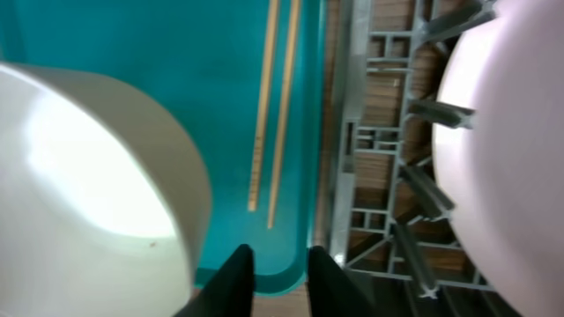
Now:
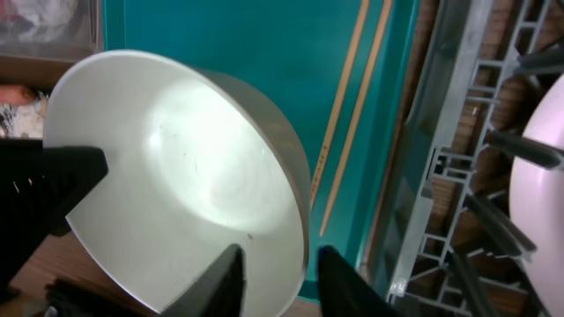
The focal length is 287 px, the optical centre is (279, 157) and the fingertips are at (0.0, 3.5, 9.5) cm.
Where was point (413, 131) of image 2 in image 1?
[336, 110]
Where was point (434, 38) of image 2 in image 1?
[341, 14]
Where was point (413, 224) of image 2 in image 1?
[340, 201]
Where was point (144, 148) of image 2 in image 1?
[27, 169]
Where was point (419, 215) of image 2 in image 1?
[343, 191]
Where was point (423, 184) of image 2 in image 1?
[343, 160]
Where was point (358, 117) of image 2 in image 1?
[286, 103]
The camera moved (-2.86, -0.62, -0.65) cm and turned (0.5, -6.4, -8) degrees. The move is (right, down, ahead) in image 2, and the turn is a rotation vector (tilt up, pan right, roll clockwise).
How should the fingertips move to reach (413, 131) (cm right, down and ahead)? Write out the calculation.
Same point in image 1: (336, 110)
Lens distortion: small
With the camera's turn undone = (336, 110) rotated by (-0.5, 6.4, 8) degrees = (376, 122)
Shift in x = 376 - 413 = -37 px
Pixels from centre = 376 - 279 = 97 px
Depth = (focal length * move right - pixels from centre * move ahead) / shift = (287 * (-2.86) - 97 * (-0.65)) / (-37) = (-820.82 - (-63.05)) / (-37) = -757.77 / (-37) = 20.5 cm
Right of the camera = (x - centre x) * depth / focal length = (413 - 279) * 20.5 / 287 = 9.6 cm
Down from the camera = (y - centre y) * depth / focal length = (131 - 157) * 20.5 / 287 = -1.9 cm
Offset = (right, down, depth) - fingertips = (9.6, -1.9, 20.5) - (0.0, 3.5, 9.5) = (9.6, -5.4, 11.0) cm
Between the fingers? no
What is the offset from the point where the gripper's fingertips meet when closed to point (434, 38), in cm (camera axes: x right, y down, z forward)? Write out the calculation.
Same point in image 1: (341, 14)
Lens distortion: small
With the camera's turn undone = (341, 14) rotated by (-0.5, 6.4, 8) degrees = (395, 25)
Shift in x = 395 - 434 = -39 px
Pixels from centre = 395 - 279 = 116 px
Depth = (focal length * move right - pixels from centre * move ahead) / shift = (287 * (-2.86) - 116 * (-0.65)) / (-39) = (-820.82 - (-75.4)) / (-39) = -745.42 / (-39) = 19.1 cm
Right of the camera = (x - centre x) * depth / focal length = (434 - 279) * 19.1 / 287 = 10.3 cm
Down from the camera = (y - centre y) * depth / focal length = (38 - 157) * 19.1 / 287 = -7.9 cm
Offset = (right, down, depth) - fingertips = (10.3, -7.9, 19.1) - (0.0, 3.5, 9.5) = (10.3, -11.4, 9.6) cm
Between the fingers? no
